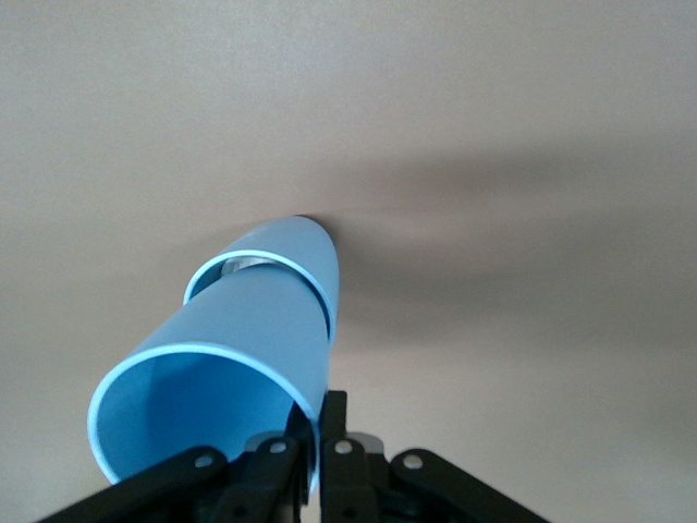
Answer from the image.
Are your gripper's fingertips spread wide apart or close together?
My fingertips are close together.
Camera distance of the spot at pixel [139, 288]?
I'd estimate 33.1cm.
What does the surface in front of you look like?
It is a plain, smooth, greyish surface with a soft shadow on it.
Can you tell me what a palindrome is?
A palindrome is a word or phrase that reads the same forwards and backwards, such as "level".
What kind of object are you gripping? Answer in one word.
Cup
